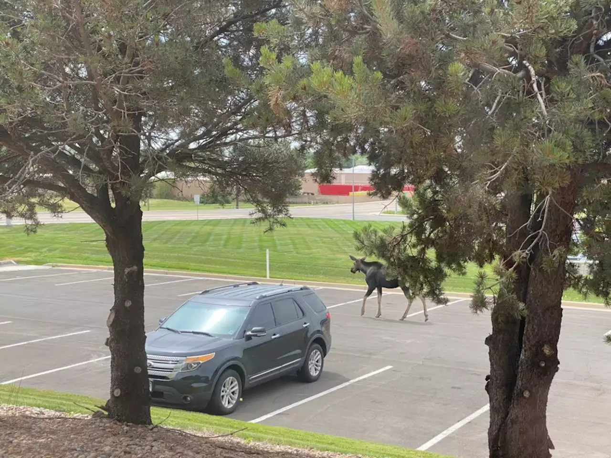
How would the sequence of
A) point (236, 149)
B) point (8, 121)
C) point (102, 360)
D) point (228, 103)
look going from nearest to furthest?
point (8, 121) < point (228, 103) < point (236, 149) < point (102, 360)

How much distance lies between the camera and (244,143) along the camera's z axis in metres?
8.25

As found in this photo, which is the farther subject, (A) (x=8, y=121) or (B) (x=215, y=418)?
(B) (x=215, y=418)

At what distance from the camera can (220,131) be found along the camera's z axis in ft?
23.4

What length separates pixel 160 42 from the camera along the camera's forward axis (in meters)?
5.98

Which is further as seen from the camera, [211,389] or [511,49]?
[211,389]

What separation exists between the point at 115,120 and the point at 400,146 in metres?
2.40

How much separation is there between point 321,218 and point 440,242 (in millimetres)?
42842

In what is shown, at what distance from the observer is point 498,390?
672 cm

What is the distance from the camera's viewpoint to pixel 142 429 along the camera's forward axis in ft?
23.2

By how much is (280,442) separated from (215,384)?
2.42 meters

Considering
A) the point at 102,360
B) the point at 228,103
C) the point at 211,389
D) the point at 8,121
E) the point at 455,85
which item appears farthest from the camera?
the point at 102,360

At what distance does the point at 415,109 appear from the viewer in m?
4.89

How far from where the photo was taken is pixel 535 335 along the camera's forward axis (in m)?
6.32

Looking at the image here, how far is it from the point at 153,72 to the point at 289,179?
261cm

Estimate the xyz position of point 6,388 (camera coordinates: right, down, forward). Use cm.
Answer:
(-444, 237, 1040)

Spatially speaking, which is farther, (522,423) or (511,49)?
(522,423)

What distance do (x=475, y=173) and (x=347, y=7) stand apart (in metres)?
1.63

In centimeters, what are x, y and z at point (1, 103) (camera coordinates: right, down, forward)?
(-237, -98, 545)

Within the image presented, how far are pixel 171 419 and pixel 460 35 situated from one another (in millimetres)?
5903

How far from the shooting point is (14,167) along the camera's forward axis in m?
7.86

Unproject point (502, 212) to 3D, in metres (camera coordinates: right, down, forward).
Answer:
(1.89, -0.16, 6.70)

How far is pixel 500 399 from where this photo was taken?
22.0 ft
